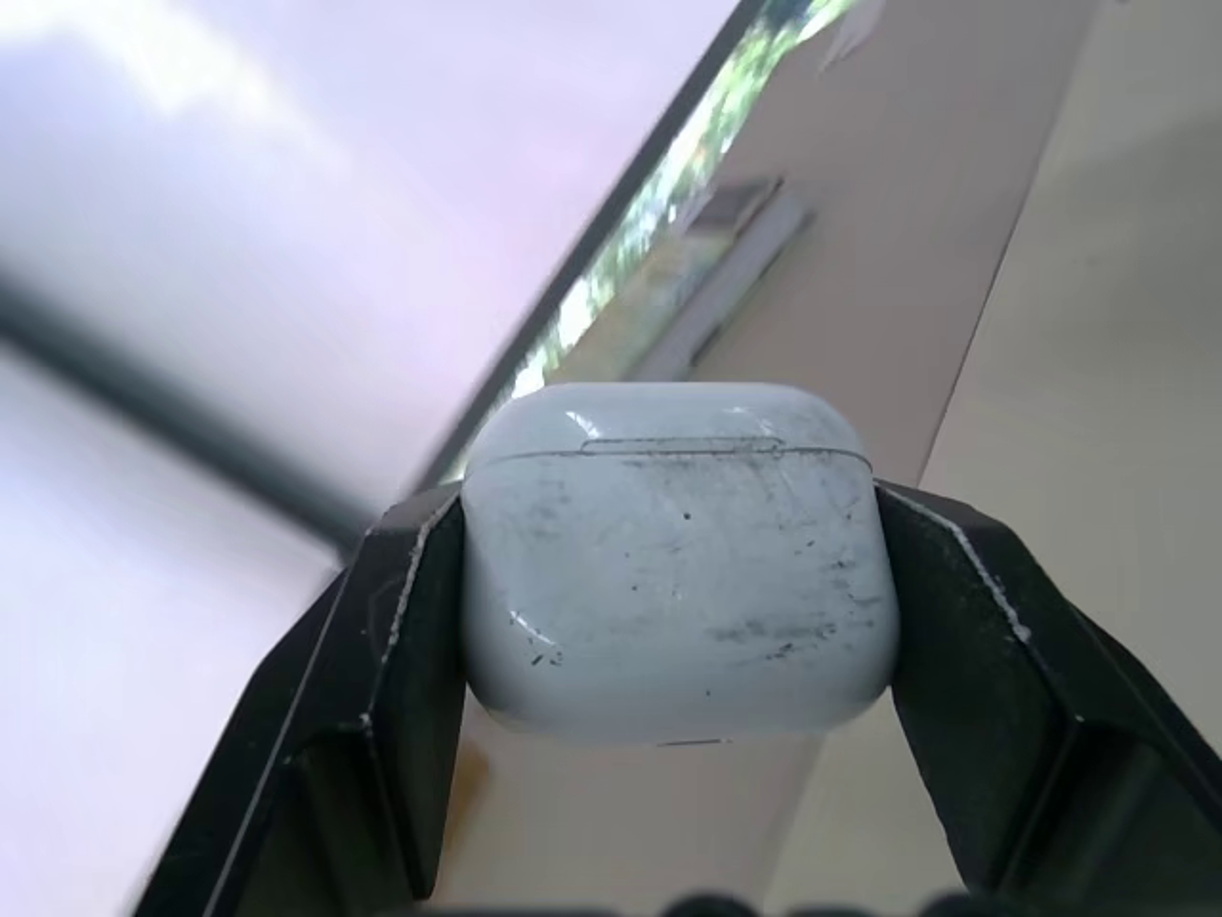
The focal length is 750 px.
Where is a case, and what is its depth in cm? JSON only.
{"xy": [678, 554], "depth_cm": 8.2}
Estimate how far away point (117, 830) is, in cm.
57.4
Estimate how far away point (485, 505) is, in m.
0.085
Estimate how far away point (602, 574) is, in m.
0.081
